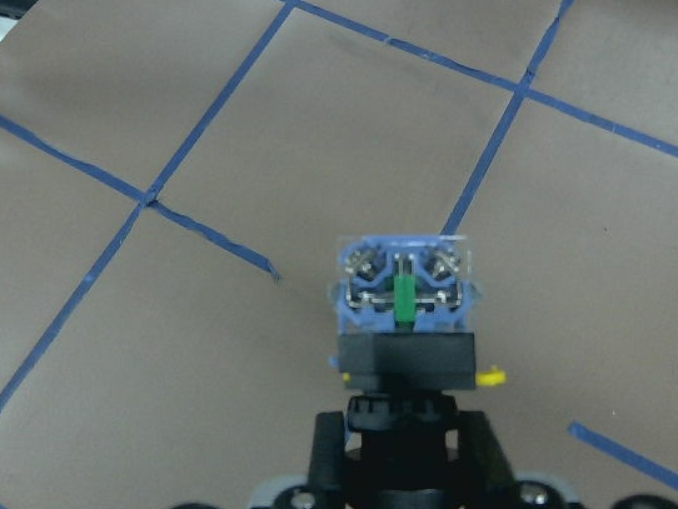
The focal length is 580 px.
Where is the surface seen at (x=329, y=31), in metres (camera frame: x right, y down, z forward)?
(-0.009, -0.215, 0.553)

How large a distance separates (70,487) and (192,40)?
40.3 centimetres

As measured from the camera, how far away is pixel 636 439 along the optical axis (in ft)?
1.31

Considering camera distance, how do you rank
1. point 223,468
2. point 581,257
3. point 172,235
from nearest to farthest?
point 223,468
point 581,257
point 172,235

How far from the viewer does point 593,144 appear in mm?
487

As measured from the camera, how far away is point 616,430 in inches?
15.88

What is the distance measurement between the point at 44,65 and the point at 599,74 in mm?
526

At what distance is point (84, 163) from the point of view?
0.52 m

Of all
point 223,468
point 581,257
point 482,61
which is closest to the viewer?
point 223,468

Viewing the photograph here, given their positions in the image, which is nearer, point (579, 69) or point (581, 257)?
point (581, 257)

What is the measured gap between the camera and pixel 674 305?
0.43m

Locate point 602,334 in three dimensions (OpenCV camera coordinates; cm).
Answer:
(19.7, 6.0, 42.8)

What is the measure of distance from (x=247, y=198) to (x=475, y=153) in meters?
0.20

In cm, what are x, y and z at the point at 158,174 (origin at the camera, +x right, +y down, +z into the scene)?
(-15.8, -7.0, 51.1)

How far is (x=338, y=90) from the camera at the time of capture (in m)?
0.53

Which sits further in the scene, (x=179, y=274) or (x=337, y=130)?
(x=337, y=130)

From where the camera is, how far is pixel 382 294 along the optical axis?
0.14 m

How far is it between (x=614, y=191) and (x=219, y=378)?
1.146 ft

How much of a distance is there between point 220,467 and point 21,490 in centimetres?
14.3

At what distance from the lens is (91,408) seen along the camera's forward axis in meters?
0.44

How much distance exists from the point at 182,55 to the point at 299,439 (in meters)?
0.37

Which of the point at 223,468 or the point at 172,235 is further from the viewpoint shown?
the point at 172,235

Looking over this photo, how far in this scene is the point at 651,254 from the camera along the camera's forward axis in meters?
0.45
